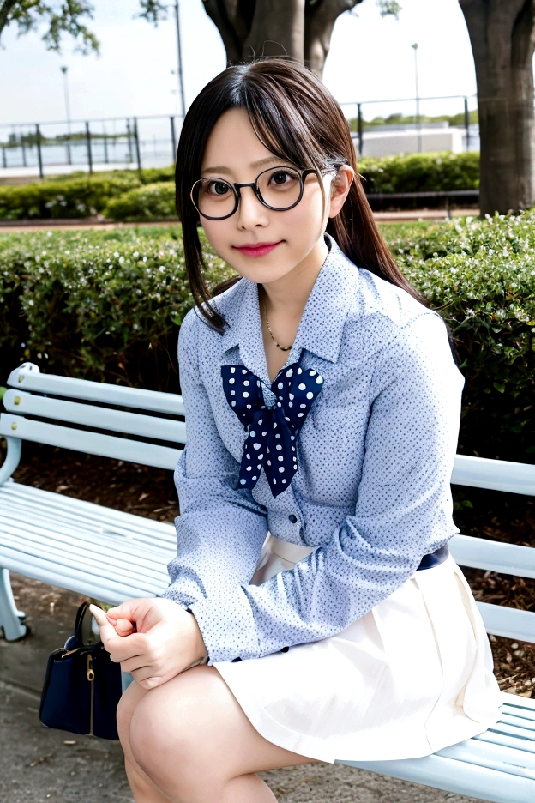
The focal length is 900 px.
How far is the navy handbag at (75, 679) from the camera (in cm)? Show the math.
Opposite edges: (84, 602), (66, 731)
Actual size: about 32.1 cm
Size in the image = sqrt((84 - 66)^2 + (731 - 602)^2) = 130 px
Depth = focal length * actual size / size in the image = 900 * 32.1 / 130 = 222.2 cm
